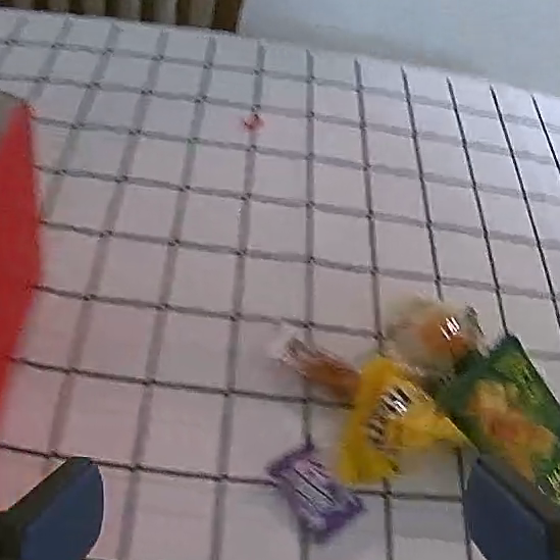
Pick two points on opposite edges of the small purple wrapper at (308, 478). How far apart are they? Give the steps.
Real size ≈ 4.2 cm
Edges: (290, 450), (341, 530)
Apparent size = √((341 - 290)² + (530 - 450)²) = 95 px
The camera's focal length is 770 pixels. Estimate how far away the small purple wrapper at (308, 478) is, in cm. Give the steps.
Depth = focal length × real size / apparent size = 770 × 4.2 / 95 = 34.0 cm
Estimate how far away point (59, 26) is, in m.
0.549
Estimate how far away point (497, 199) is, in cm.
50.0
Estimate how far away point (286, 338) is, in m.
0.379
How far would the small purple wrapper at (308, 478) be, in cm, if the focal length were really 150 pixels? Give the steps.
Depth = focal length × real size / apparent size = 150 × 4.2 / 95 = 6.6 cm
